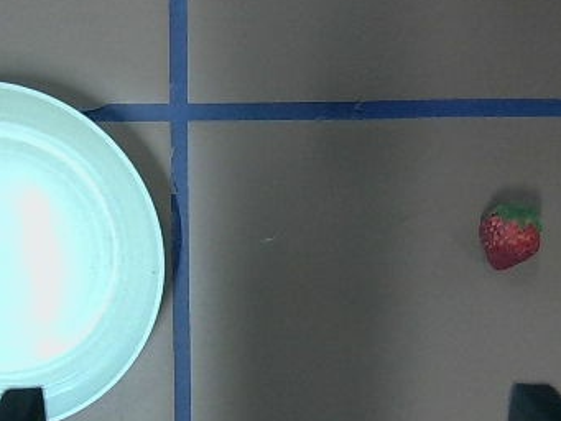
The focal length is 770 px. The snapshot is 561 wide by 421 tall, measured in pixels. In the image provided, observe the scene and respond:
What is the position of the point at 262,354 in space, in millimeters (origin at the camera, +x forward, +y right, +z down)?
(452, -11, 85)

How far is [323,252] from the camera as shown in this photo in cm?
44.3

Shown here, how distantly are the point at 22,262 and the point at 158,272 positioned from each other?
0.266 feet

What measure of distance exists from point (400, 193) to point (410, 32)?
0.289 ft

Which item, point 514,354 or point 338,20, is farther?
point 514,354

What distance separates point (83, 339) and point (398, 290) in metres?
0.184

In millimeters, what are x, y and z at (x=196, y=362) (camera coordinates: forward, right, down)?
(450, -50, 90)

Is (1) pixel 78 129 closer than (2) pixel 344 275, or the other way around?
(1) pixel 78 129

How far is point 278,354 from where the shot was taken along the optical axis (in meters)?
0.452

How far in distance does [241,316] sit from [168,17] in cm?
17.4

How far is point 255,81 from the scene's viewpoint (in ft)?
1.389

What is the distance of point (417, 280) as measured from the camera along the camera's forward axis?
1.473ft

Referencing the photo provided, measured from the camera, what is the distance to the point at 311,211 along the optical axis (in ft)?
1.437

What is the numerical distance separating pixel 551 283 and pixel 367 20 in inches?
7.23

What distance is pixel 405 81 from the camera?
0.428 m

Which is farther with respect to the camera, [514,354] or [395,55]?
[514,354]

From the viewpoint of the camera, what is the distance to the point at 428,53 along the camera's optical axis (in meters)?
0.426

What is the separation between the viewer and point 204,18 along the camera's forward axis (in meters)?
0.416

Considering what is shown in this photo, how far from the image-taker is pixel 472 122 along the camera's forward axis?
17.11 inches

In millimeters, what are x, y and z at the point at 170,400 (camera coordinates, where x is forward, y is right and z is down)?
(454, -66, 113)

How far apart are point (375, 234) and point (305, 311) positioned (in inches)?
2.38
